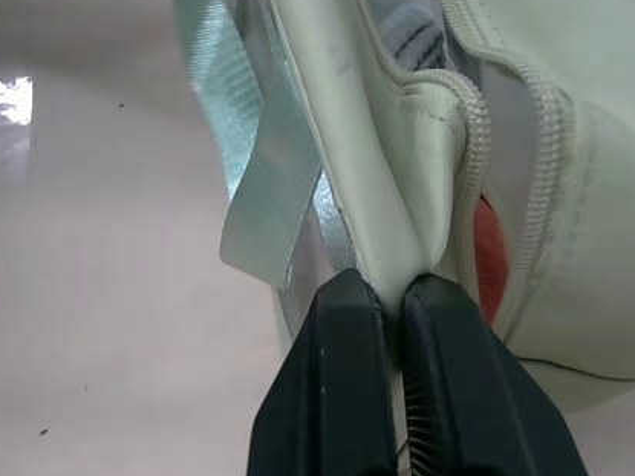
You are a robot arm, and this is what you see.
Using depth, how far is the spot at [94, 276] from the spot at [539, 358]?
About 19.3 cm.
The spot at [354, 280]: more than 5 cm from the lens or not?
Yes.
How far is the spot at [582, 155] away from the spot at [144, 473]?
About 18.0 cm.
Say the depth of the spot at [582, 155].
About 9.4 cm.
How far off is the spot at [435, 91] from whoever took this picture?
About 10.3 cm.
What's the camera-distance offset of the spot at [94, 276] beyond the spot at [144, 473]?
About 3.5 cm.
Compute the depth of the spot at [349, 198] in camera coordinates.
About 9.0 cm.
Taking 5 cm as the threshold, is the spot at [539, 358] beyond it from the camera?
Yes.
